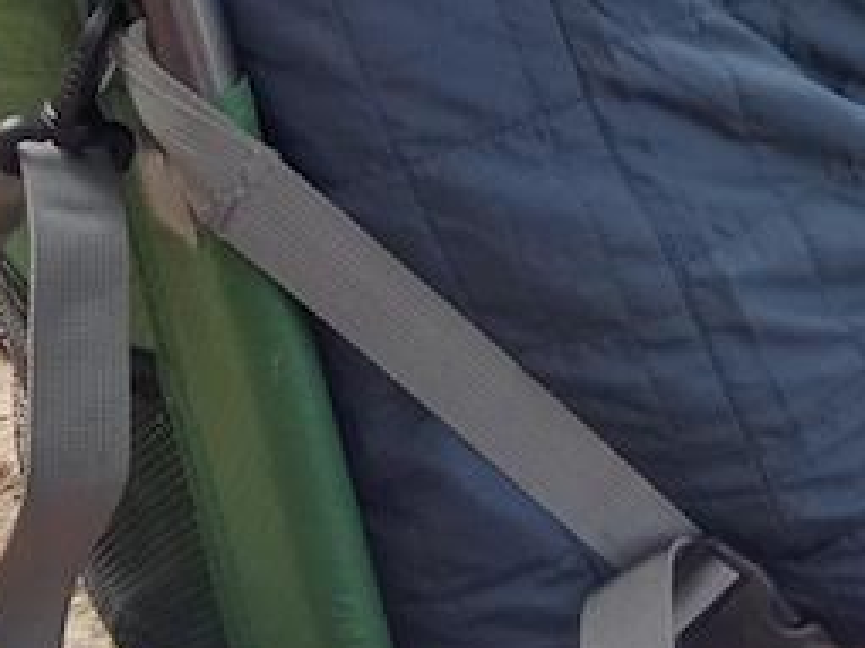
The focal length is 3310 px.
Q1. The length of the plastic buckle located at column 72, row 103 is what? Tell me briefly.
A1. Approximately 0.05 m.

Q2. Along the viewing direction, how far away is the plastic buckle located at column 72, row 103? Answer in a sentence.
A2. I'd estimate 0.90 m.

